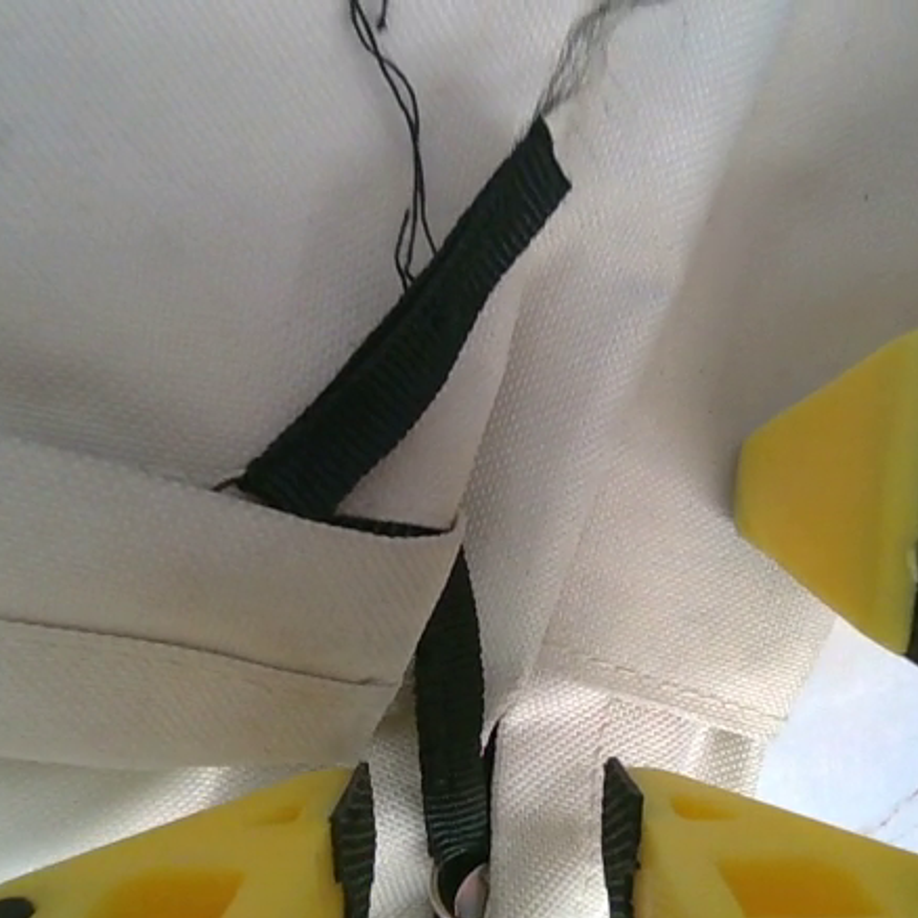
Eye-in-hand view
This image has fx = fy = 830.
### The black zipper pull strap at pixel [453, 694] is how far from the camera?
approx. 119mm

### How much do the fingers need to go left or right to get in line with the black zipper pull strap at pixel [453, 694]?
5mm left

